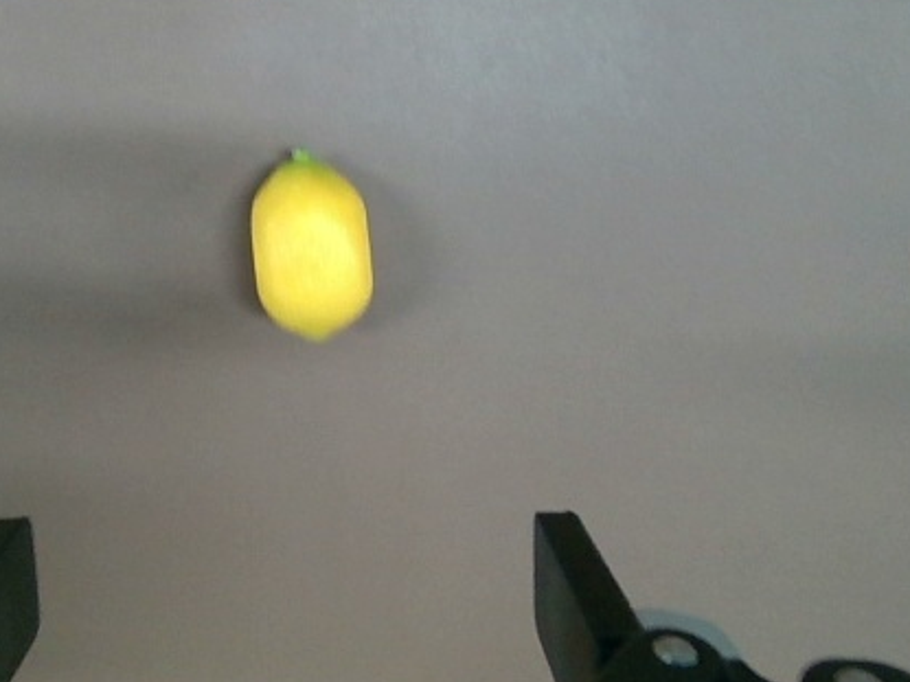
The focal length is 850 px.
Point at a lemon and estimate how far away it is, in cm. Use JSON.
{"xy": [310, 240], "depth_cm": 38.6}
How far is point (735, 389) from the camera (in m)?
0.47
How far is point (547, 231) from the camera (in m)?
0.45
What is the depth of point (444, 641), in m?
0.49
